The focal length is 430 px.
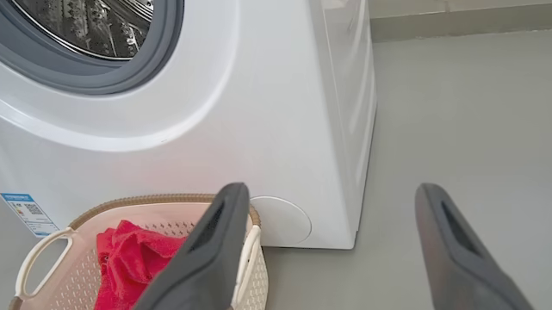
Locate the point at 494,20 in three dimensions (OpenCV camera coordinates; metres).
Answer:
(0.587, -0.362, 1.069)

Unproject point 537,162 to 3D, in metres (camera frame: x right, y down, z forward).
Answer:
(0.447, 0.014, 0.688)

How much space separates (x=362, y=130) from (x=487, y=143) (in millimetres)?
256

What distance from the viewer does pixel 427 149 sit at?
0.786m

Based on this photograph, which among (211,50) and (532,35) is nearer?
(211,50)

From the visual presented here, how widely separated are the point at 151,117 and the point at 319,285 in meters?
0.326

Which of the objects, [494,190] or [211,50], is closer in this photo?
[211,50]

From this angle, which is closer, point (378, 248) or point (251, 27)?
point (251, 27)

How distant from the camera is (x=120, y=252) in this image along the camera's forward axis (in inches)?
20.05

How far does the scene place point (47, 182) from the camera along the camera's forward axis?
689 mm

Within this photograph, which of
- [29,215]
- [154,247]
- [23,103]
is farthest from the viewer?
[29,215]

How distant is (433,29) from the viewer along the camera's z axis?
3.670ft

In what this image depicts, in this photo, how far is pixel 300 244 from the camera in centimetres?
63.4

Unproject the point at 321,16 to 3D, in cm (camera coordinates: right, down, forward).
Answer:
(4.8, -14.7, 44.2)

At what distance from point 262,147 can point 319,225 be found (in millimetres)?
148

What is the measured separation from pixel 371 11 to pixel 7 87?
35.53 inches

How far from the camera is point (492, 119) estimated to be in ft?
2.663

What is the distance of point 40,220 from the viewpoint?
77.0 cm

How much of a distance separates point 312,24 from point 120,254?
0.336 m

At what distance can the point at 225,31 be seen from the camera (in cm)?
45.5

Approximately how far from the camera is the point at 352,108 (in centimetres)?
62.1

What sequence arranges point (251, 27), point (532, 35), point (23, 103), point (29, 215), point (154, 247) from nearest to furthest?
point (251, 27)
point (154, 247)
point (23, 103)
point (29, 215)
point (532, 35)

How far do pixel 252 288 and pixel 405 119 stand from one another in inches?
20.69
